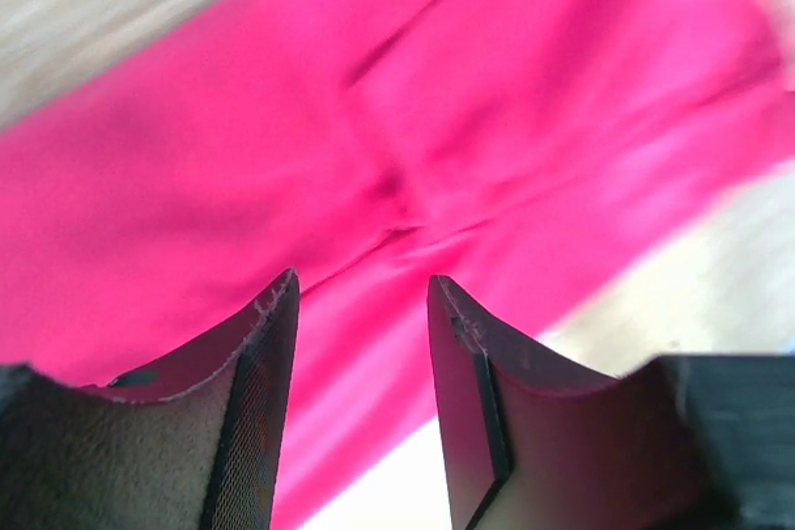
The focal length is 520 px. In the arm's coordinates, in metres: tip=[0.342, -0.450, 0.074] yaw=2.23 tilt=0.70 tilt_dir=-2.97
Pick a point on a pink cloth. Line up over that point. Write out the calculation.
Pink cloth: pixel (490, 96)
Where the gripper would land: (317, 233)
Offset right in the picture: about 0.073 m
Offset up in the picture: about 0.050 m
Picture right, in the arm's axes = (cos(yaw), sin(yaw)) = (cos(2.23), sin(2.23)) = (-0.612, 0.790)
Picture up, in the arm's axes = (-sin(yaw), cos(yaw)) = (-0.790, -0.612)
Move = offset right * picture right + offset up * picture up = 0.073 * (-0.612, 0.790) + 0.050 * (-0.790, -0.612) = (-0.084, 0.027) m
Target = tip + move = (0.342, -0.450) + (-0.084, 0.027) = (0.258, -0.423) m
Distance to move = sqrt((-0.084)^2 + 0.027^2) = 0.088 m
Lined up before the move (within 0.02 m)? 0.088 >= 0.02, so no
